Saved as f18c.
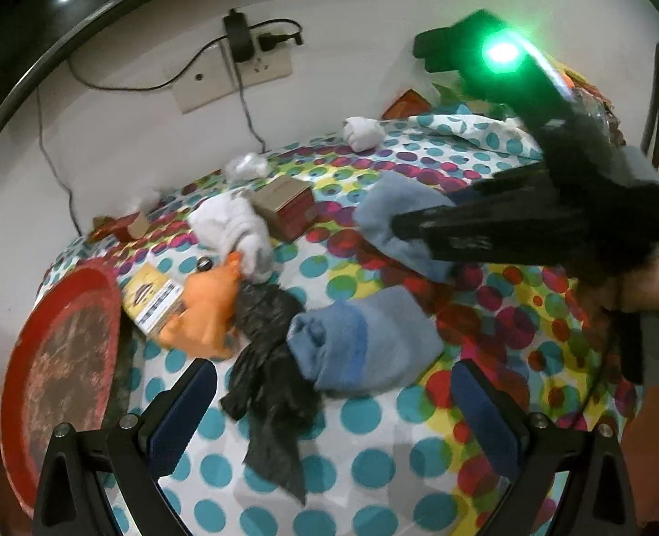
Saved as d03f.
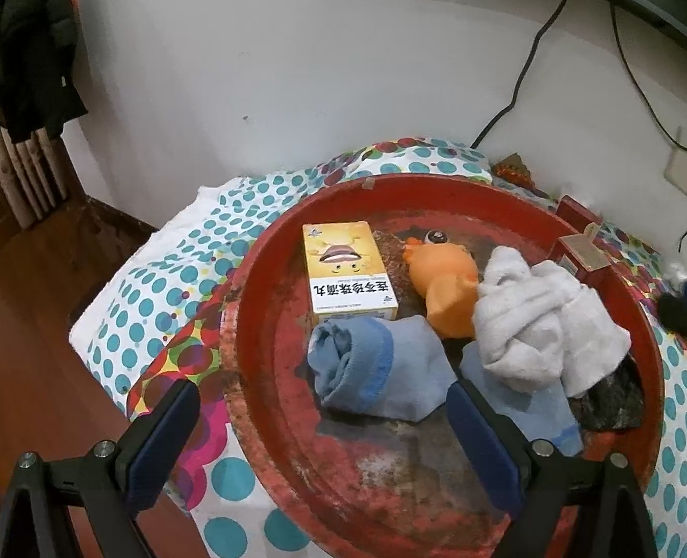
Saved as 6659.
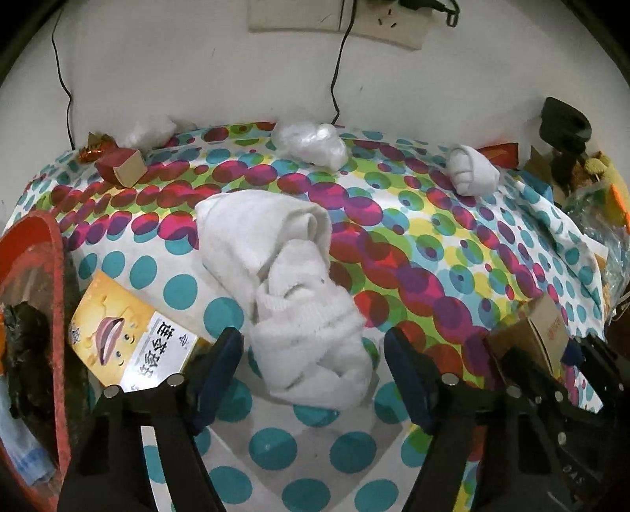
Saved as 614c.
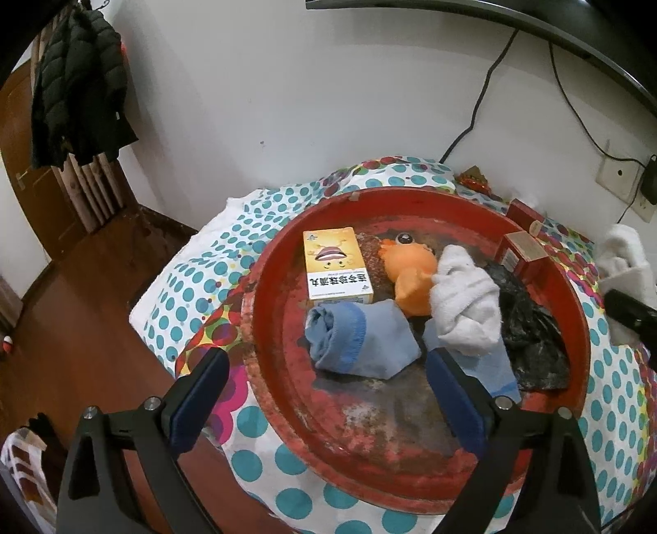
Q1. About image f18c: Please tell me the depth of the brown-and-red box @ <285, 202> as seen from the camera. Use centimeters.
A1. ~22.8 centimeters

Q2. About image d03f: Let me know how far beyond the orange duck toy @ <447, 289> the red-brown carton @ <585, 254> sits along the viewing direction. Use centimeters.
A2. ~3.3 centimeters

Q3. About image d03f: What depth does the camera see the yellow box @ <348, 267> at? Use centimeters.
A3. ~20.3 centimeters

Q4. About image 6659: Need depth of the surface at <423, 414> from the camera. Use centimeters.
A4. ~6.5 centimeters

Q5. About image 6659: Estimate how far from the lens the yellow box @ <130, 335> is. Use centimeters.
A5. ~8.9 centimeters

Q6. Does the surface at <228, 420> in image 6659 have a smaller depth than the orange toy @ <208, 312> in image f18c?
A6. Yes

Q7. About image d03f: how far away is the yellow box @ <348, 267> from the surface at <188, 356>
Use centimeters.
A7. ~12.1 centimeters

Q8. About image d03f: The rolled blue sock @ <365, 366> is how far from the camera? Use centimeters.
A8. ~13.7 centimeters

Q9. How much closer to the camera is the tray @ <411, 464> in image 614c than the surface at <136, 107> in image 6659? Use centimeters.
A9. 5.1 centimeters

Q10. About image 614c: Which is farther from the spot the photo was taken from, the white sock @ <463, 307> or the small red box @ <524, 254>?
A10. The small red box

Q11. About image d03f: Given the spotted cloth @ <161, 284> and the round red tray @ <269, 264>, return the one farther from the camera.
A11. The spotted cloth

